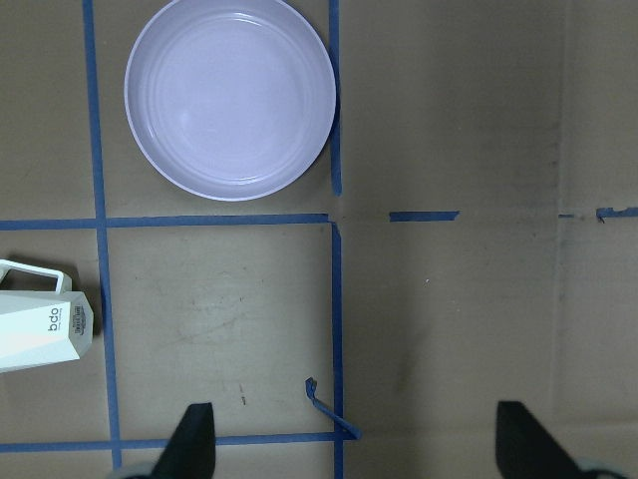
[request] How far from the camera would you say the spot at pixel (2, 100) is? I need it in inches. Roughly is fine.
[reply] 18 inches
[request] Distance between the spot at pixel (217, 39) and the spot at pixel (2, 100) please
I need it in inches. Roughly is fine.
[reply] 9 inches
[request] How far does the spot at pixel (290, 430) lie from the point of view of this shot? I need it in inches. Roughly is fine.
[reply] 20 inches
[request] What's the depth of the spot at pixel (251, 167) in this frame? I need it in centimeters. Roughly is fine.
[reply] 47 centimeters
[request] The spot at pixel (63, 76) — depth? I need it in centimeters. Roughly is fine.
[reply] 45 centimeters
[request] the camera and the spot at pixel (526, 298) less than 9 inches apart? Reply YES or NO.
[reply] NO
